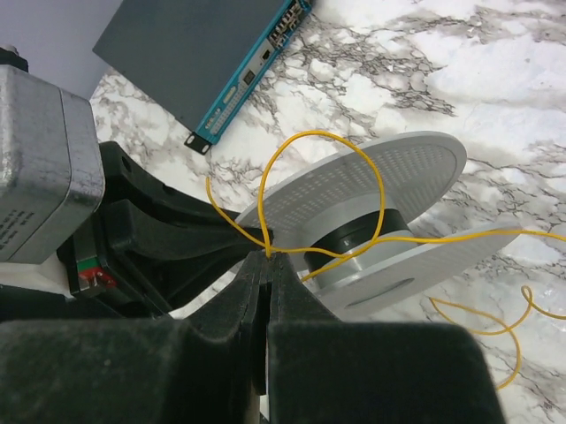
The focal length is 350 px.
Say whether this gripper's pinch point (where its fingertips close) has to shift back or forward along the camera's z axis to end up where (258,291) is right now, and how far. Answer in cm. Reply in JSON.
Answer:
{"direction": "back", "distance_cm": 5.2}

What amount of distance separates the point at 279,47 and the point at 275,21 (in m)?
0.031

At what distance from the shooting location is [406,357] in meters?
0.032

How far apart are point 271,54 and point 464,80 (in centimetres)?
23.6

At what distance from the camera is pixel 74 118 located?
97 mm

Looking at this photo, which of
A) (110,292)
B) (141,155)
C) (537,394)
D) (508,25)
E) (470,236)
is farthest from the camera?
(141,155)

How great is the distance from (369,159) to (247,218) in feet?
0.265

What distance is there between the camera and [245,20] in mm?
437

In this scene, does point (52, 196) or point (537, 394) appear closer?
point (52, 196)

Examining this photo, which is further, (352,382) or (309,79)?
(309,79)

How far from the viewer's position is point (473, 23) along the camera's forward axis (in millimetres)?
363

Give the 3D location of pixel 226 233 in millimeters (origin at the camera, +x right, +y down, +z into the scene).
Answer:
(-34, 12, 203)

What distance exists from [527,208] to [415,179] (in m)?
0.153

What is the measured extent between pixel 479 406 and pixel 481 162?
0.358m

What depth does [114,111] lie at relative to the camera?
1.890 feet

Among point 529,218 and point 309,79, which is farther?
point 309,79

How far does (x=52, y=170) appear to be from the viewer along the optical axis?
83 mm

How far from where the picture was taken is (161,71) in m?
0.483

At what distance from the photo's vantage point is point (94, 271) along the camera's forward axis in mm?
129

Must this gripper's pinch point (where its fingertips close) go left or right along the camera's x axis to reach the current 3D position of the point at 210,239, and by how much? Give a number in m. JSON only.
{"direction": "left", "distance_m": 0.035}

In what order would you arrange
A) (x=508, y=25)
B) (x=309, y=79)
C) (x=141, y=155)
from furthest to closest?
(x=141, y=155) > (x=309, y=79) > (x=508, y=25)

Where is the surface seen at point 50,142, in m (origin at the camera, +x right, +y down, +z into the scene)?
(-0.059, -0.018, 0.086)

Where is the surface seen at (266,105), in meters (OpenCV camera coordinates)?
(-0.024, -0.141, 0.452)

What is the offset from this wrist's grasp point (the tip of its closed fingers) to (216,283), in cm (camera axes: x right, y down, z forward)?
(-8.0, 6.7, 28.2)

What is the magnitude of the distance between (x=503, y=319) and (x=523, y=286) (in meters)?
0.033

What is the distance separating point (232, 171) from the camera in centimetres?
45.4

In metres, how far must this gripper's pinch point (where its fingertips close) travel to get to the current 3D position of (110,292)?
0.071
